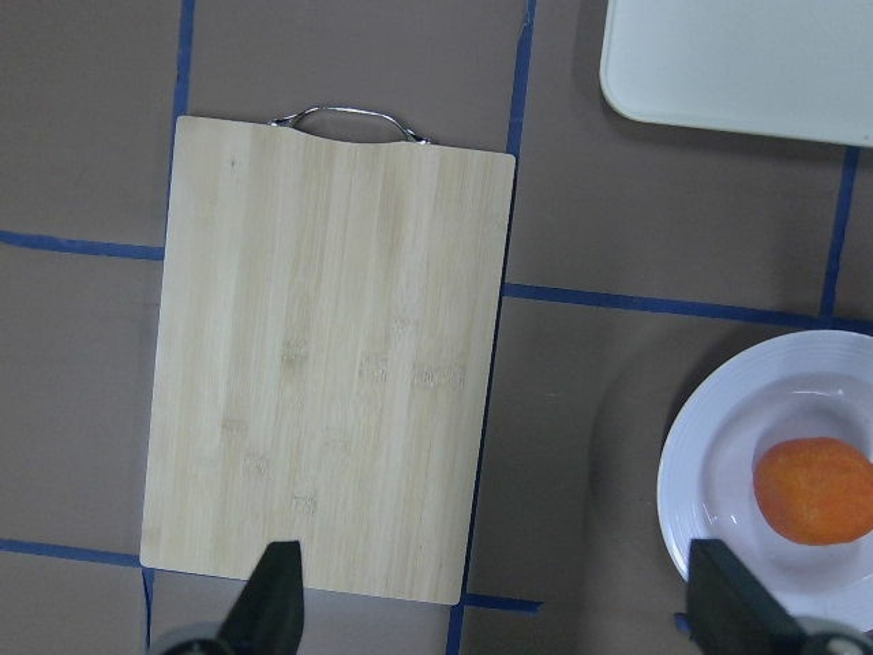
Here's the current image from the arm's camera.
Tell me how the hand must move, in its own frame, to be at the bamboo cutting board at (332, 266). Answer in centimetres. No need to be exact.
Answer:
Left: 9 centimeters, up: 7 centimeters, forward: 30 centimeters.
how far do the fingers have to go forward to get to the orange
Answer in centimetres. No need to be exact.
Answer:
Roughly 24 centimeters.
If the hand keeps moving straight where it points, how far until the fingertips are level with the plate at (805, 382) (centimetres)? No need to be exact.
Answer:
Roughly 29 centimeters.
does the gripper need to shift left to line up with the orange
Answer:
No.
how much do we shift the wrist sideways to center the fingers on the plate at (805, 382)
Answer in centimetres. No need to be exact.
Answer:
Right: 24 centimeters.
